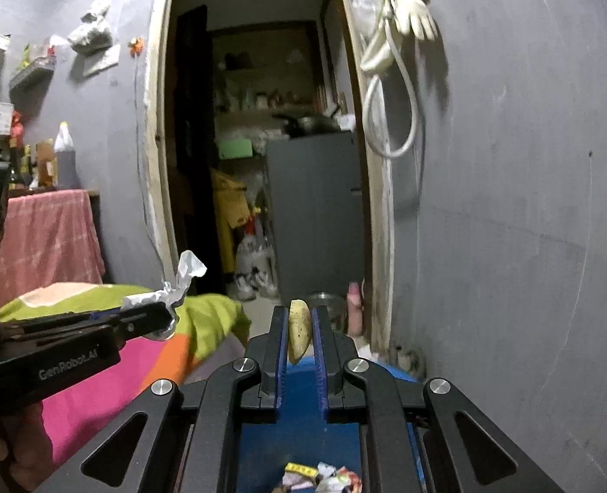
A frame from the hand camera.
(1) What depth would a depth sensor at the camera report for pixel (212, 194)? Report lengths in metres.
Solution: 1.476 m or so.
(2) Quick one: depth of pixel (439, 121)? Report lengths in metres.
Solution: Maybe 0.593 m.
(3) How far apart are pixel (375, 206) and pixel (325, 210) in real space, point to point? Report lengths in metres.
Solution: I get 0.358 m.
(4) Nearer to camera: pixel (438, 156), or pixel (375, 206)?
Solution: Pixel (438, 156), I think.
